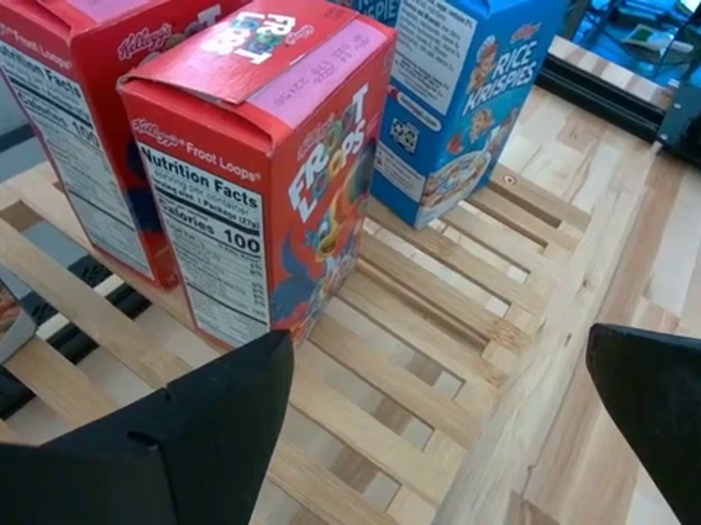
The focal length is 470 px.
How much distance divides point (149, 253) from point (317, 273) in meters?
0.066

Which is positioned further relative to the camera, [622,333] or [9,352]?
[9,352]

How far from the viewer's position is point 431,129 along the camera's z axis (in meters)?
0.208

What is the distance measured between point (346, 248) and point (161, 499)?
148 millimetres

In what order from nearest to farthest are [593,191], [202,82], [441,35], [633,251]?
[202,82], [441,35], [633,251], [593,191]

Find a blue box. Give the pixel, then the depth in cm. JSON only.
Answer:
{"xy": [457, 91], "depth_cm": 18.9}

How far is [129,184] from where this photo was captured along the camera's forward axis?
0.160 m

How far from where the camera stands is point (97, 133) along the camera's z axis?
143 mm

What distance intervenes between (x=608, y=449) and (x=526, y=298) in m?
0.226

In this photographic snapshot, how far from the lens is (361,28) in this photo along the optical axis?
138 millimetres

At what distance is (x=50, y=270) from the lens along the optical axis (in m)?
0.214

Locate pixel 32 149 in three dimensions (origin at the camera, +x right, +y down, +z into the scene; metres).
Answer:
(-1.056, -0.379, 1.683)

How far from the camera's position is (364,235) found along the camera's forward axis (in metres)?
0.255

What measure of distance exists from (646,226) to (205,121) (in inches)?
23.21

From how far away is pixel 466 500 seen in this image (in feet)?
1.124

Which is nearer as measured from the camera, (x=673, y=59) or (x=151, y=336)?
(x=151, y=336)

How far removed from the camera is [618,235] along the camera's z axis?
53.2cm

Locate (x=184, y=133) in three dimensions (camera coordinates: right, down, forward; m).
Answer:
(-0.037, -0.030, 0.112)
